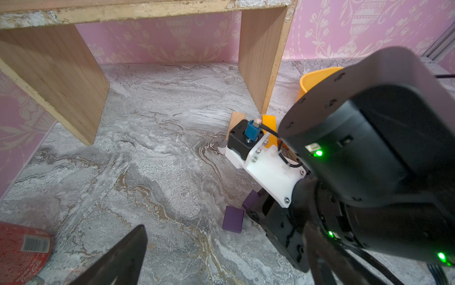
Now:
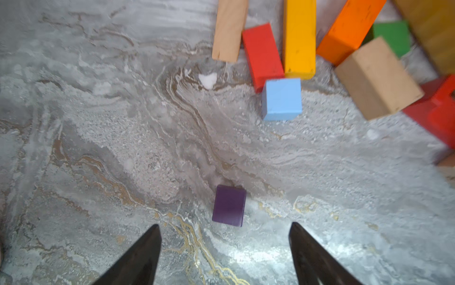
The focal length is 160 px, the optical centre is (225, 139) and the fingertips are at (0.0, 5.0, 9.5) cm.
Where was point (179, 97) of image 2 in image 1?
[205, 156]
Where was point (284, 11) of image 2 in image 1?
[261, 123]
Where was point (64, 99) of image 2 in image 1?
[134, 151]
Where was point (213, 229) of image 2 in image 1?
[220, 239]
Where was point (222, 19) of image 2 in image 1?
[232, 124]
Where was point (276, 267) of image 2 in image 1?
[264, 270]
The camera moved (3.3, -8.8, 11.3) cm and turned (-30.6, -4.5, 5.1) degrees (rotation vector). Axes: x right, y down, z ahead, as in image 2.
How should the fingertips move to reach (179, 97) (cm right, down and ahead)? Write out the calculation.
Same point in image 1: (205, 156)
Lens distortion: small
With the camera's turn undone = (205, 156) rotated by (30.6, 4.5, -5.1) degrees = (214, 68)
Parallax in x = 214 − 179 = 35 px
Pixels from centre = 214 − 225 = -11 px
Depth = (focal length × move right − pixels from centre × move ahead) / parallax = (160 × 3.3 − (-11) × 11.3) / 35 = (528 − (-124.3)) / 35 = 652.3 / 35 = 18.6 cm
Right of the camera ≈ -5.4 cm
Down from the camera ≈ -4.6 cm
Offset = (right, down, depth) − fingertips = (-5.4, -4.6, 18.6) − (0.0, 5.0, 9.5) = (-5.4, -9.6, 9.1) cm
Between the fingers? no
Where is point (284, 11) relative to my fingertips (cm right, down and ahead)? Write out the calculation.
Same point in image 1: (261, 123)
Lens distortion: small
With the camera's turn undone = (261, 123) rotated by (30.6, 4.5, -5.1) degrees = (279, 14)
Parallax in x = 279 − 284 = -5 px, too small to triangulate
Estimated depth ≈ 16.9 cm
Right of the camera ≈ 6.3 cm
Down from the camera ≈ -12.7 cm
Offset = (right, down, depth) − fingertips = (6.3, -12.7, 16.9) − (0.0, 5.0, 9.5) = (6.3, -17.7, 7.4) cm
Between the fingers? no
